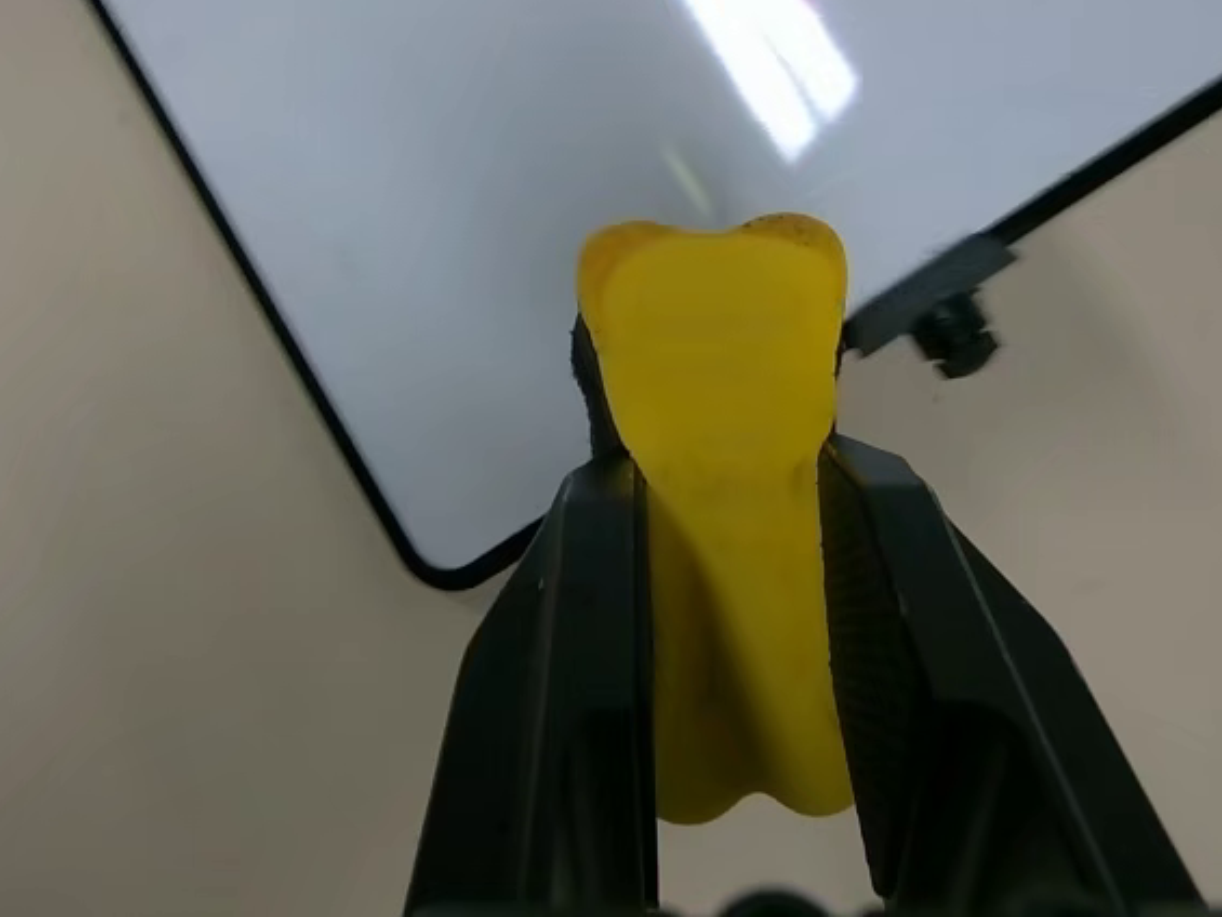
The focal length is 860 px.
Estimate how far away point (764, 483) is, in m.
0.089
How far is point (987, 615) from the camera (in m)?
0.067
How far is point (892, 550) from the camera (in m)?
0.071
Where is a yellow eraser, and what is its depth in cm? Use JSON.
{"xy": [716, 334], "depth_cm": 9.1}
